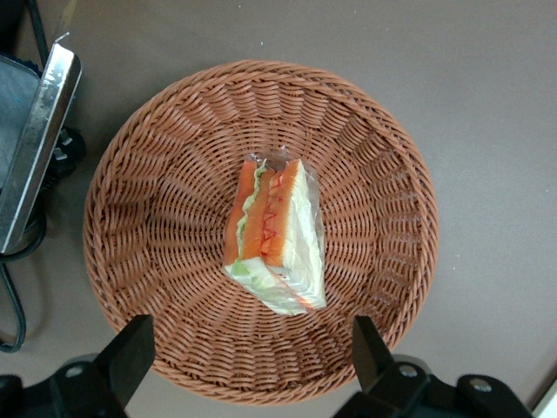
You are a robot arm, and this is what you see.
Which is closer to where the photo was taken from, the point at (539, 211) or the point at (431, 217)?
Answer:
Comparing the point at (539, 211) with the point at (431, 217), the nearer to the camera is the point at (431, 217).
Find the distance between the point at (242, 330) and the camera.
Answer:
The point at (242, 330) is at a depth of 333 millimetres.
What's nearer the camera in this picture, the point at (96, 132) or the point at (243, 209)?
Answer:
Measured from the camera, the closer of the point at (96, 132) and the point at (243, 209) is the point at (243, 209).
